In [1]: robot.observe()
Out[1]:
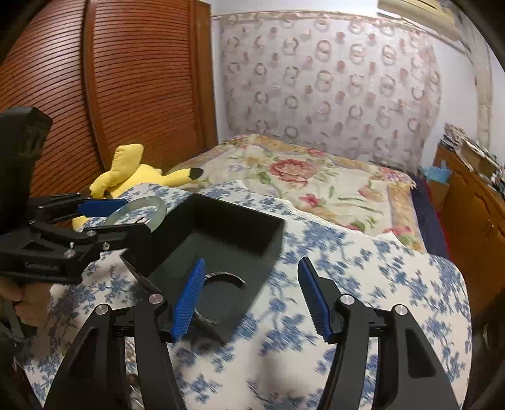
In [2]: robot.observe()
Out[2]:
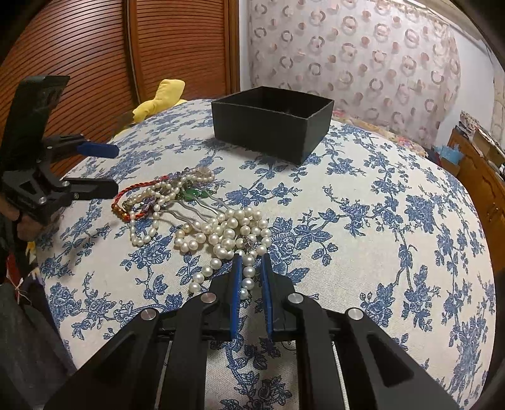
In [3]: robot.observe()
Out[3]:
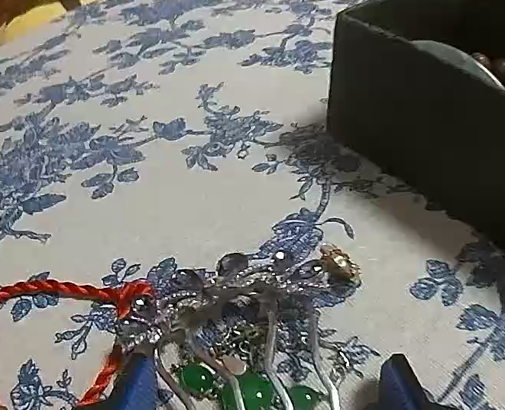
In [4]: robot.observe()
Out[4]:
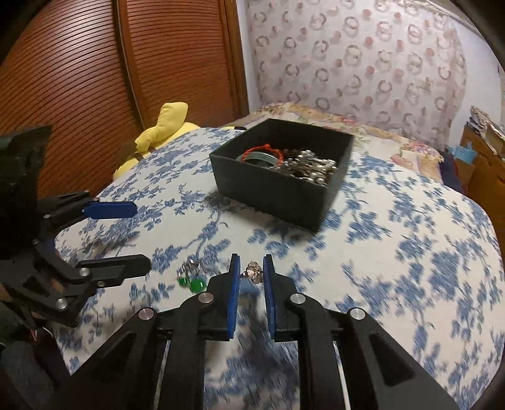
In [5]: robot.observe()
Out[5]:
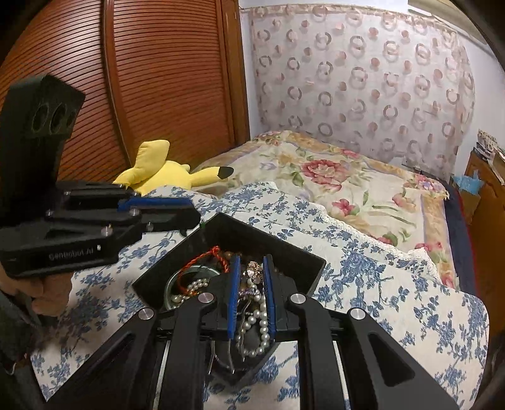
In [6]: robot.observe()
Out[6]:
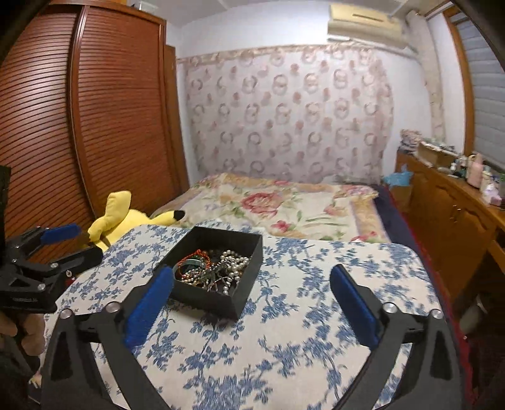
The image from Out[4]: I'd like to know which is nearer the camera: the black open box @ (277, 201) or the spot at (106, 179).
the black open box @ (277, 201)
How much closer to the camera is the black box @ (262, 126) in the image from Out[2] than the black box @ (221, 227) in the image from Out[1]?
0.047 m
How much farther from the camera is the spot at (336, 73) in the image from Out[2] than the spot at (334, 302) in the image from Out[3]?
1.289 m
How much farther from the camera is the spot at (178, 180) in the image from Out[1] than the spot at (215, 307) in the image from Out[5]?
0.595 m
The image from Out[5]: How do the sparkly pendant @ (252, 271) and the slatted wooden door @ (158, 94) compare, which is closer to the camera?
the sparkly pendant
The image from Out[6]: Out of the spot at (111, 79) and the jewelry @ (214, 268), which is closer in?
the jewelry @ (214, 268)
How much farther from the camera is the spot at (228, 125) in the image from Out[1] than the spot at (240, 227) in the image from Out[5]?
1.934 m
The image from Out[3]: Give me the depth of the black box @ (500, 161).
roughly 0.135 m
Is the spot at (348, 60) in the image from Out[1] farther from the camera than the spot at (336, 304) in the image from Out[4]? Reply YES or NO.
YES
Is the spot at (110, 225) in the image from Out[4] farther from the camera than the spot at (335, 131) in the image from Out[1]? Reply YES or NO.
NO
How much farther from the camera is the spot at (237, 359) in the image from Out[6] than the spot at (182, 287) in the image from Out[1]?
0.096 m
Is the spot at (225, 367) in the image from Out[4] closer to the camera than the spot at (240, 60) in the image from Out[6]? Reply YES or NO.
YES
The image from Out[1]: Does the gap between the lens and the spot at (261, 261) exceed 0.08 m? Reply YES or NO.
YES
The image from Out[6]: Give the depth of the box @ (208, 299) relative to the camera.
roughly 0.220 m
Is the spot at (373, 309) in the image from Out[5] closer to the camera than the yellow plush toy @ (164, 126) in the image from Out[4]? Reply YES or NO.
YES
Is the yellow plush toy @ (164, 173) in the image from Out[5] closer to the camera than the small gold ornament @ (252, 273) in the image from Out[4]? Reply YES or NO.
NO
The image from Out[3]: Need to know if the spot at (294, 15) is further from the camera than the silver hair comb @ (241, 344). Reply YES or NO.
YES
